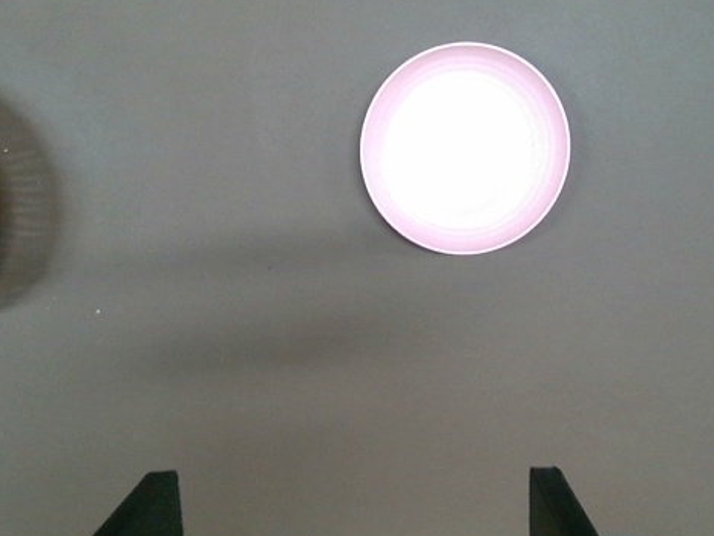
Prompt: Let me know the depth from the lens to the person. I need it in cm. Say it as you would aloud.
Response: No person visible

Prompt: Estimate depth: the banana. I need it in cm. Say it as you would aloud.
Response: No banana in this image

